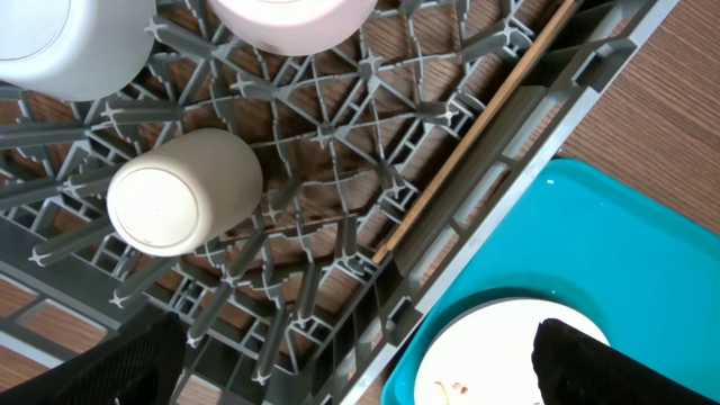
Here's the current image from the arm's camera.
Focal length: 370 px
Q: distance between pixel column 33, row 74 and pixel column 189, row 179 (meters)? No need to be exact.
Approximately 0.10m.
What's the range from the camera to pixel column 33, row 74 (meters)? No need to be exact.
0.19m, roughly.
I need to know which of pixel column 125, row 75 and pixel column 123, row 261 is farther from the camera.
Pixel column 123, row 261.
Determine the distance from pixel column 447, row 153 to pixel column 177, row 122. Measure in meters. No need to be exact.
Roughly 0.21m.
From where this photo was taken, how far away is pixel column 447, row 153 (meters)? No need to be exact.
Around 0.29m.
Distance of pixel column 189, row 179 from the lens (meters)? No need to be exact.
The camera is 0.19m from pixel column 189, row 179.
How far does the camera sit from pixel column 331, row 50 (meters)? No need to be exact.
It's about 0.27m away.
